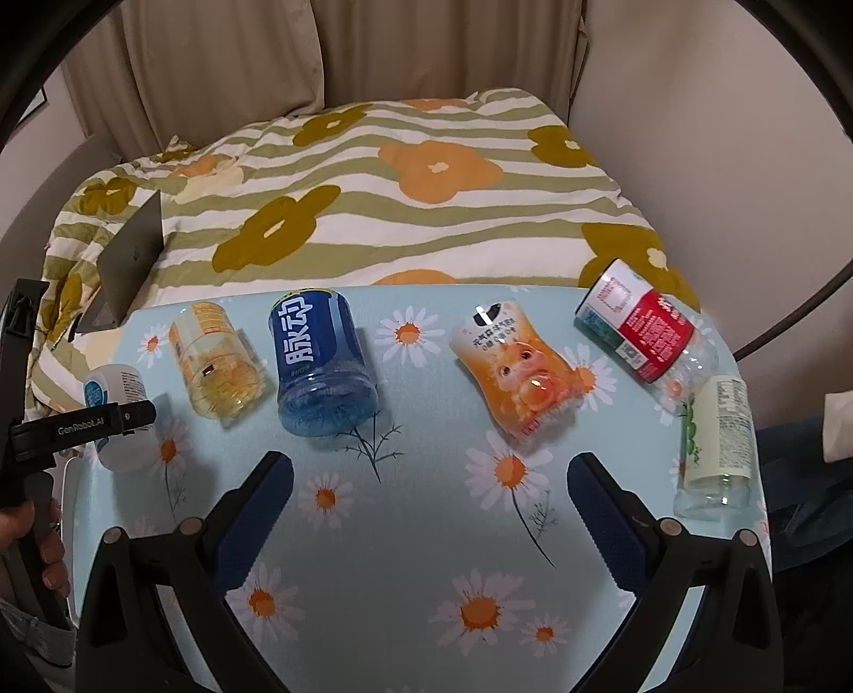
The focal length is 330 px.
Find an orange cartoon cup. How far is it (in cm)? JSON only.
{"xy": [528, 383], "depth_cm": 18.3}
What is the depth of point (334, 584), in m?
0.178
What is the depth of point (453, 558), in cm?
18.8
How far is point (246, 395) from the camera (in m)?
0.231
